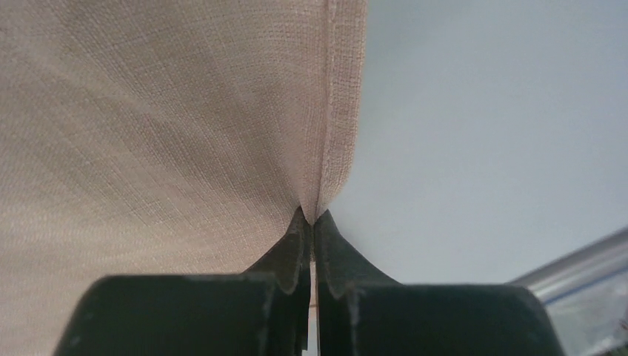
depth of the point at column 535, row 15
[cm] 11.4 cm
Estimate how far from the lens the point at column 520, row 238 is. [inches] 9.0 in
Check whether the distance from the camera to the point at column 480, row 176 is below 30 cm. Yes
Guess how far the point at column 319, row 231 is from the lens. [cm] 11.1 cm
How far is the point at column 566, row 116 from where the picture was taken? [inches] 6.0 in
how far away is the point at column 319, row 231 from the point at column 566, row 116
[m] 0.136 m
